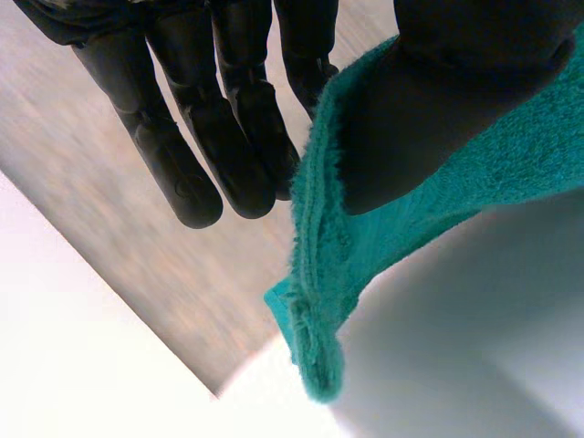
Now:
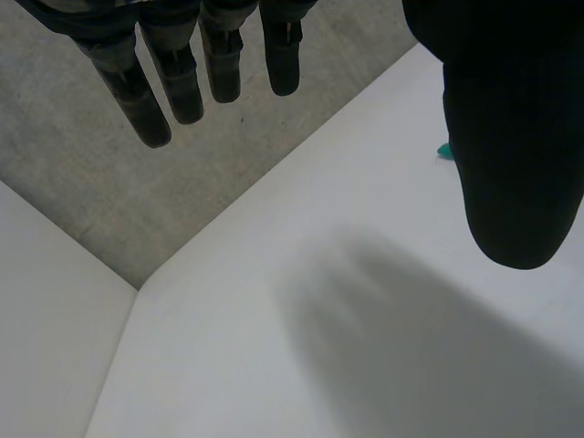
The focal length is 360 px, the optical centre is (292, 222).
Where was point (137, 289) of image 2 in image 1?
[215, 394]
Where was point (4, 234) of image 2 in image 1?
[95, 333]
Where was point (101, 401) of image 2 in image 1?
out of view
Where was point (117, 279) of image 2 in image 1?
[196, 382]
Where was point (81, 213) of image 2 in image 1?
[167, 309]
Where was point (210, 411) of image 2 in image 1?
out of view
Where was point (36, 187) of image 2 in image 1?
[128, 282]
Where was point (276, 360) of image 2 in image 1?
out of view
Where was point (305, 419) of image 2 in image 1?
out of view
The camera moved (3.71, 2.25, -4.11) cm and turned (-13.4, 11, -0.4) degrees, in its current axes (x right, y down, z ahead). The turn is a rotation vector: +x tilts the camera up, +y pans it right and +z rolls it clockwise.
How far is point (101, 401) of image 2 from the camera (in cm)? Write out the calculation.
Same point in image 1: out of view, so can't triangulate
Depth: about 40.0 cm
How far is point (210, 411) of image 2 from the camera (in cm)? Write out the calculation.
Same point in image 1: out of view, so can't triangulate
Depth: about 26.8 cm
